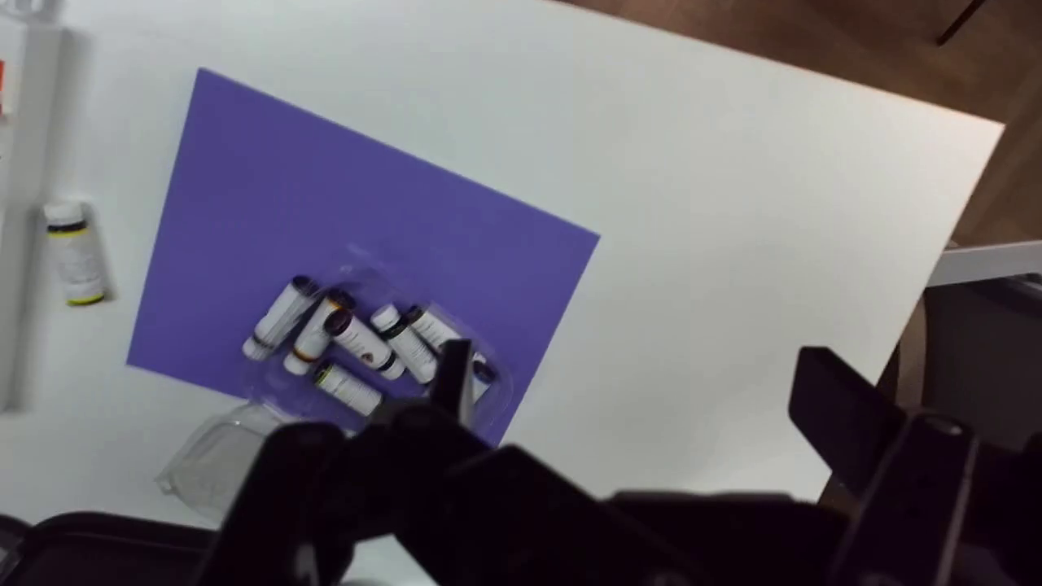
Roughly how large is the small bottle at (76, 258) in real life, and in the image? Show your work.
Physical span: about 7.8 cm
Edges: (61, 203), (90, 304)
Span in pixels = sqrt((90 - 61)^2 + (304 - 203)^2) = 105 px
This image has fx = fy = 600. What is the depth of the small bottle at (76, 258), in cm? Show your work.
Distance = focal length * physical span / span in pixels = 600 * 7.8 / 105 = 44.6 cm
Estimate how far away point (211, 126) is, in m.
0.440
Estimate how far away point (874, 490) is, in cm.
9.0
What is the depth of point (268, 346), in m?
0.483
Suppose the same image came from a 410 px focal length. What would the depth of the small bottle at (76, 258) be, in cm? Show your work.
Distance = focal length * physical span / span in pixels = 410 * 7.8 / 105 = 30.5 cm
